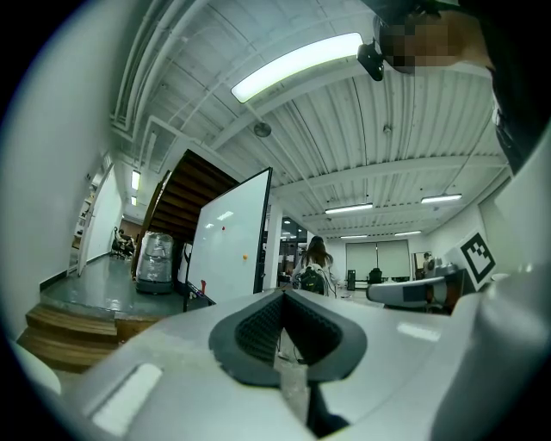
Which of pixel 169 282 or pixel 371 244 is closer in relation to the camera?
pixel 169 282

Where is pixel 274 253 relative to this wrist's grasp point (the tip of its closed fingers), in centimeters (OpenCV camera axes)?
(-9.0, 66.7, 273.9)

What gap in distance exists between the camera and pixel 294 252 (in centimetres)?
426.9

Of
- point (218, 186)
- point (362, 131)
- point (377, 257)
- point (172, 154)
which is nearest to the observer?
point (362, 131)

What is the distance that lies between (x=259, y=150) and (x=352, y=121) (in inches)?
56.39

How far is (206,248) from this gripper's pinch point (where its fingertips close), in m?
1.135

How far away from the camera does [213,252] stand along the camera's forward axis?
0.914m

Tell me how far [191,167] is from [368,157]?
3094 millimetres

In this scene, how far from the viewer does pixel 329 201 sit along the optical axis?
329.5cm

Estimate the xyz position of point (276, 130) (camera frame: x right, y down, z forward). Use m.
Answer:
(-0.015, -1.272, 1.598)

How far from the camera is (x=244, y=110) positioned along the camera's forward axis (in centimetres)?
132.3

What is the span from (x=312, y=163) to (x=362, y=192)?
153.1 centimetres

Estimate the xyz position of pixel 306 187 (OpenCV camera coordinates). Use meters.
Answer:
(0.582, -0.686, 2.524)

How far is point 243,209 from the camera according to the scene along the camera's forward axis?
2.666 feet

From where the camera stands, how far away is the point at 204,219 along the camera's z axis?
1.265m

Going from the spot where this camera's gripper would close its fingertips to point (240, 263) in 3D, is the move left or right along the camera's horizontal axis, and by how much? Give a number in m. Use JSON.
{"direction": "left", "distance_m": 0.210}

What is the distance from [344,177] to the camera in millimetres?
2133

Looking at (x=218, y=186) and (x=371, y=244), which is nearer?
(x=218, y=186)

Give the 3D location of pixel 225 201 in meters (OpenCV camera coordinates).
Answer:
(-0.430, -0.162, 1.027)

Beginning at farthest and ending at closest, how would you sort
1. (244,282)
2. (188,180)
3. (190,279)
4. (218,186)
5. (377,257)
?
(377,257) > (218,186) > (188,180) > (190,279) > (244,282)

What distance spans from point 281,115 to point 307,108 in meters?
0.341

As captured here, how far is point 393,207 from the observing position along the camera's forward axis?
2949 mm

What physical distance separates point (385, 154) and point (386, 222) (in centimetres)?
314.3

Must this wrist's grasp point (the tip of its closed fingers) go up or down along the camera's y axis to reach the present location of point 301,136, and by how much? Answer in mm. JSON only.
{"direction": "up", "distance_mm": 1273}

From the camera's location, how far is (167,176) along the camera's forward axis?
2.177 meters

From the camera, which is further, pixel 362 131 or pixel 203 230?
pixel 362 131

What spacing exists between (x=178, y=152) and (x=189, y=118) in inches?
30.83
